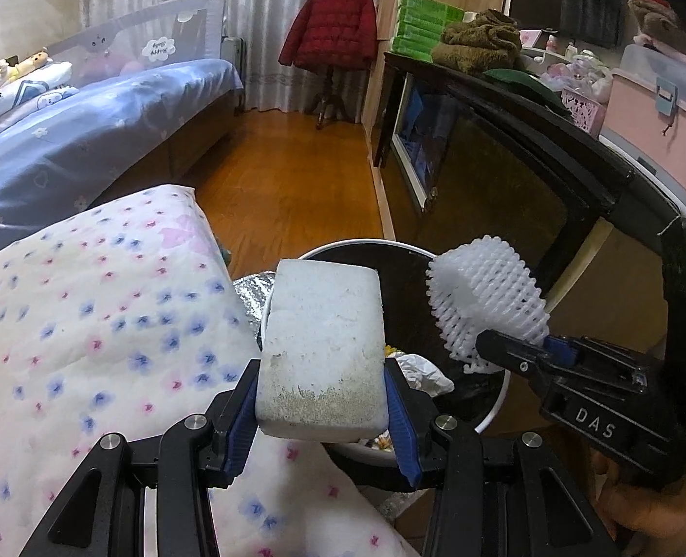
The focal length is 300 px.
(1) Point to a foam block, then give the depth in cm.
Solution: (323, 346), 10.9 centimeters
